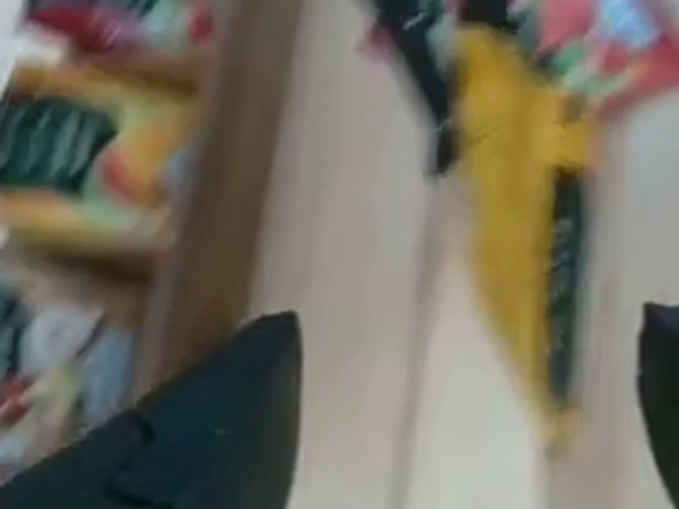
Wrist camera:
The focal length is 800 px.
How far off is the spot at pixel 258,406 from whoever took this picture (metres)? 0.084 m.
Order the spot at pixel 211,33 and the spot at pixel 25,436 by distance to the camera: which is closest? The spot at pixel 25,436.
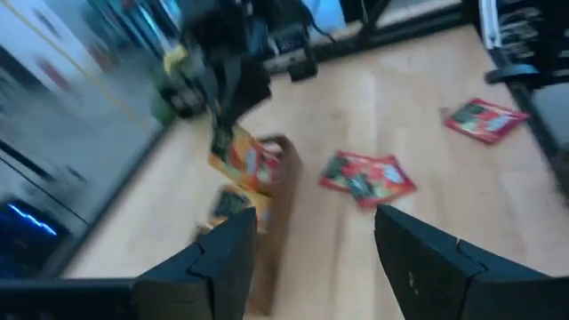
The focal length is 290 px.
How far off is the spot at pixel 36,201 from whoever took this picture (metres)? 2.406 m.
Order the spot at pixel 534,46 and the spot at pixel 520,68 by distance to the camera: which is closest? The spot at pixel 520,68.
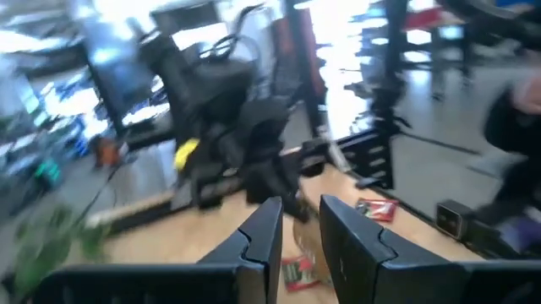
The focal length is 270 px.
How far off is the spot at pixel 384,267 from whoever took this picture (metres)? 0.057 m.
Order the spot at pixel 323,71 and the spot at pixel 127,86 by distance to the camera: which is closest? The spot at pixel 323,71.
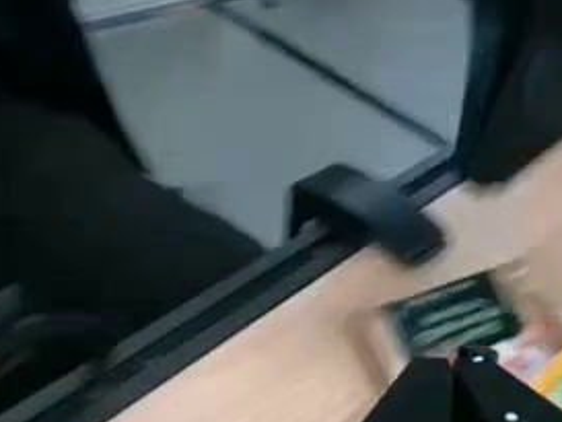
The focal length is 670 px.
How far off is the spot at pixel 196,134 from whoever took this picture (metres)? 1.720 m.
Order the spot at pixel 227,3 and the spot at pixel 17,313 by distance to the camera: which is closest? The spot at pixel 17,313.
